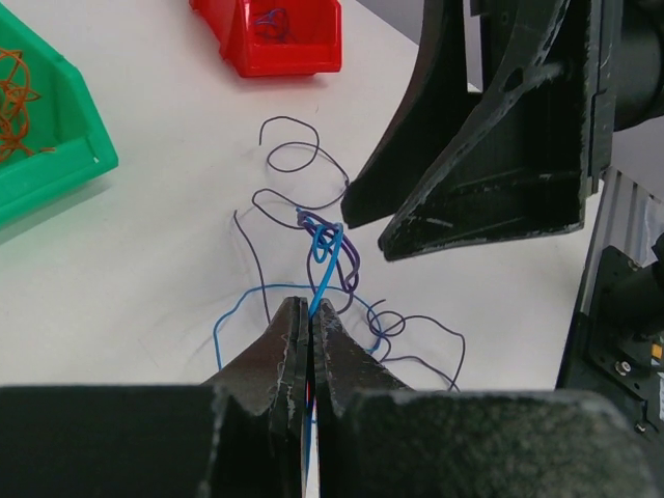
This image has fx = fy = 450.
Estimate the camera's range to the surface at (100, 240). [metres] 0.316 metres
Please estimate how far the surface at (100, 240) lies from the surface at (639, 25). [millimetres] 332 millimetres
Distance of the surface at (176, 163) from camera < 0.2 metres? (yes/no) no
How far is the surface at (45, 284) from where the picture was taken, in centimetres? 28.5 centimetres
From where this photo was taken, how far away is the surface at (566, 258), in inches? 20.5 inches
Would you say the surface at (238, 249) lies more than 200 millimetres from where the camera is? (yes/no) yes
